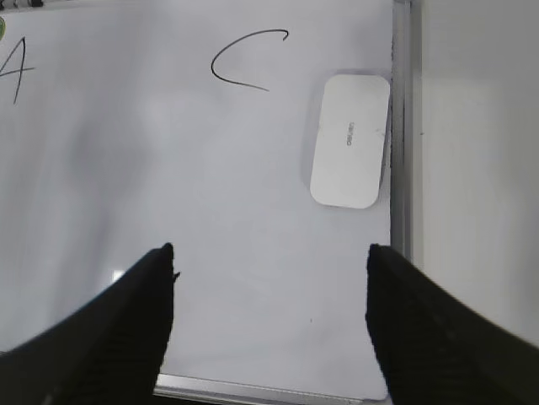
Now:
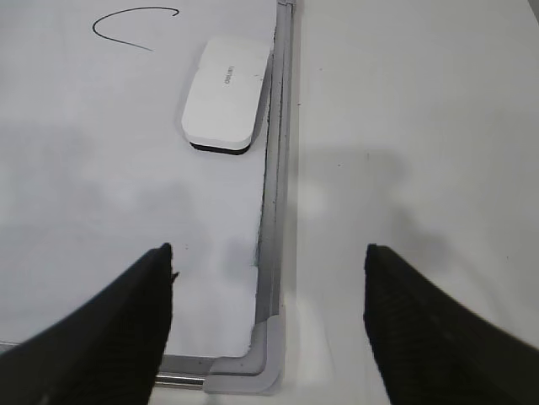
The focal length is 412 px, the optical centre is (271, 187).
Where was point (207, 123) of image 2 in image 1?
[334, 190]
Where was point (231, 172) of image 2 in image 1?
[358, 228]
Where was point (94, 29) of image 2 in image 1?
[213, 69]
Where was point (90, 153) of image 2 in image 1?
[236, 214]
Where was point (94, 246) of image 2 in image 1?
[255, 304]
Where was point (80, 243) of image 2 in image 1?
[244, 301]
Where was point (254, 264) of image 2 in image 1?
hidden
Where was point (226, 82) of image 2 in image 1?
[348, 143]
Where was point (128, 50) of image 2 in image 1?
[248, 93]
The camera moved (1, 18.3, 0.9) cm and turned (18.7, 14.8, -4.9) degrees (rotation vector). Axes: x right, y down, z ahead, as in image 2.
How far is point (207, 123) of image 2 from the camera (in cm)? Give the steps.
In image 1: (334, 190)
Lens distortion: small
Corrected for the turn = (334, 190) rotated by (-18.7, -14.8, 4.9) degrees = (220, 331)
Parallax in y = 331 − 123 = 208 px
Pixels from centre = 331 − 187 = 144 px
Depth = (focal length × move down − pixels from centre × move ahead) / parallax = (412 × 18.3 − 144 × 0.9) / 208 = (7539.6 − 129.6) / 208 = 7410 / 208 = 35.6 cm
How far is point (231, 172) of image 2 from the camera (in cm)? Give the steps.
In image 1: (358, 228)
Lens distortion: small
Corrected for the turn = (358, 228) rotated by (-18.7, -14.8, 4.9) degrees = (242, 375)
Parallax in y = 375 − 172 = 203 px
Pixels from centre = 375 − 187 = 188 px
Depth = (focal length × move down − pixels from centre × move ahead) / parallax = (412 × 18.3 − 188 × 0.9) / 203 = (7539.6 − 169.2) / 203 = 7370.4 / 203 = 36.3 cm
